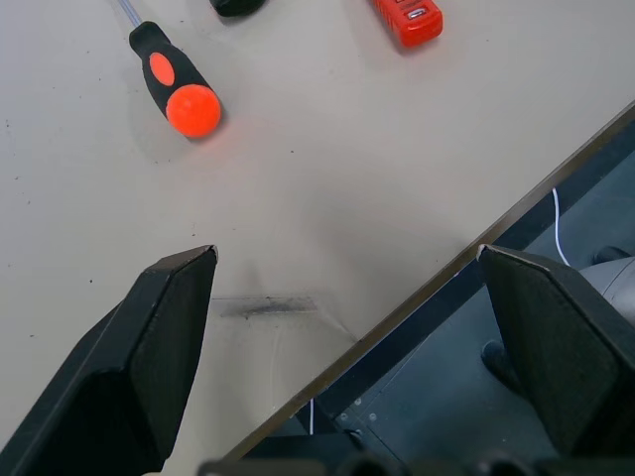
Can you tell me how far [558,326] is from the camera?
2.79 inches

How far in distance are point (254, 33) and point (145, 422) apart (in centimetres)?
16.8

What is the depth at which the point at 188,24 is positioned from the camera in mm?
190

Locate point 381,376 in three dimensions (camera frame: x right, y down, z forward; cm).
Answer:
(12.8, 27.8, 79.7)

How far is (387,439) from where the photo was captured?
0.754 meters

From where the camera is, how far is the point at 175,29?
191mm

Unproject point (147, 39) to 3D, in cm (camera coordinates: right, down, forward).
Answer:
(-7.8, -9.2, 17.9)

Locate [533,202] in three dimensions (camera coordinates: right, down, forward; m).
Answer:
(0.065, -0.011, 0.118)

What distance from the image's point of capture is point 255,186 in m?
0.141

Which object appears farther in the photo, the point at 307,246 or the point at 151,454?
the point at 307,246

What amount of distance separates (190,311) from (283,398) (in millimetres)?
43

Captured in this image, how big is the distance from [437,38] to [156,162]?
120 mm

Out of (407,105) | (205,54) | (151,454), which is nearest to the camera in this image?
(151,454)

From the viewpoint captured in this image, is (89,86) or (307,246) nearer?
(307,246)

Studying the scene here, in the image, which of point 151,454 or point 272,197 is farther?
point 272,197

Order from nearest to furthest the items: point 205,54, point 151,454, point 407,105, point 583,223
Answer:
point 151,454 < point 407,105 < point 205,54 < point 583,223

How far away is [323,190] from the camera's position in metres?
0.134

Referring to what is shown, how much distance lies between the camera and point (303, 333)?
116 millimetres

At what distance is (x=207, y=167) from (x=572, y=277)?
0.123m

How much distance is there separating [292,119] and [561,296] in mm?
112

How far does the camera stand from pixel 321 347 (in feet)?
0.374

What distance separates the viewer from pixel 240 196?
141 millimetres
